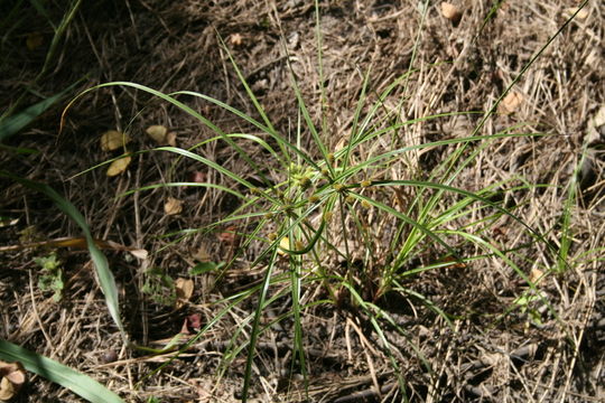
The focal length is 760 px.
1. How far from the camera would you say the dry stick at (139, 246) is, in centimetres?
About 67.6 cm
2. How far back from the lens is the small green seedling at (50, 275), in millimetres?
About 661 mm
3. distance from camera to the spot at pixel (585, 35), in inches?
About 28.1 in
